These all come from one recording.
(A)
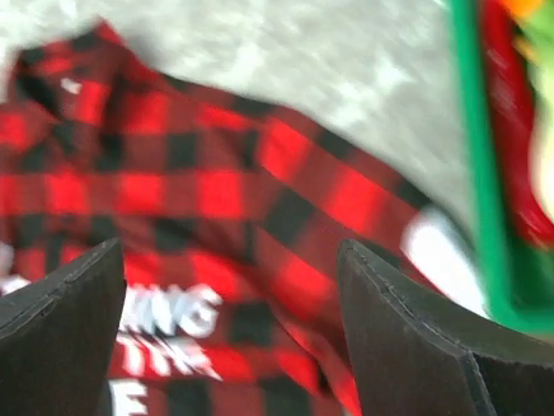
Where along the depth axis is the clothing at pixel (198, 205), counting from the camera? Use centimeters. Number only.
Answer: 39.9
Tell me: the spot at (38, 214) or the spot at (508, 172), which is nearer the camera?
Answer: spot at (508, 172)
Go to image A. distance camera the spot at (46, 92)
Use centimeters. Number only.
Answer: 46.5
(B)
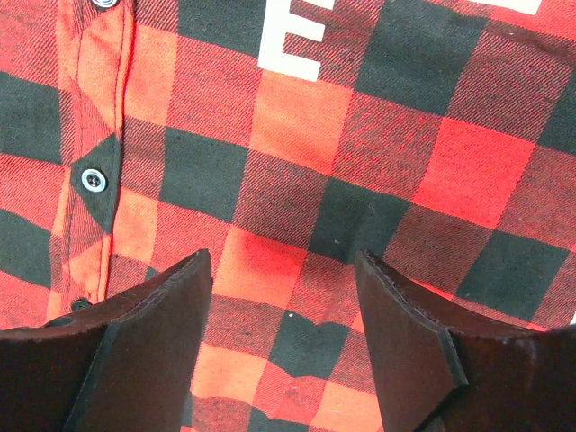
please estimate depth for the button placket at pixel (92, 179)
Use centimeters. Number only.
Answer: 17.8
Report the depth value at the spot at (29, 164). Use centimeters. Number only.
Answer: 17.9
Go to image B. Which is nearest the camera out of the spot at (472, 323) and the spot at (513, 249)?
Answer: spot at (472, 323)
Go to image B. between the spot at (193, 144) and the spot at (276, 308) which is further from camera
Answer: spot at (276, 308)
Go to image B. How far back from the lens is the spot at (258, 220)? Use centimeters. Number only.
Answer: 17.2
